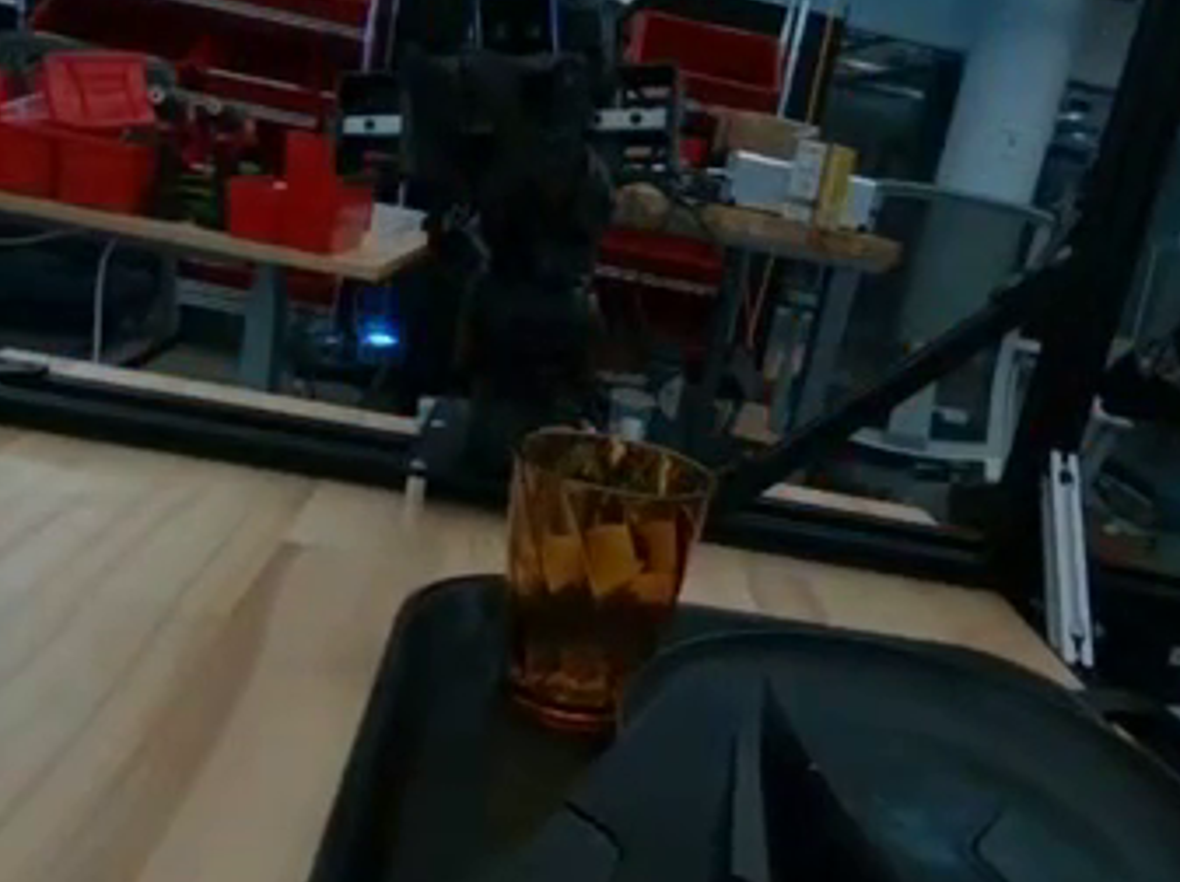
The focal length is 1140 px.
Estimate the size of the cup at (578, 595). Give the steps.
Real size ≈ 13.0 cm
Opposite edges: (543, 721), (623, 441)
Apparent size = √((623 - 543)² + (721 - 441)²) = 291 px
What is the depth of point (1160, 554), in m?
0.856
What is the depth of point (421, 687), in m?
0.490
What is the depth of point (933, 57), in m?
4.991
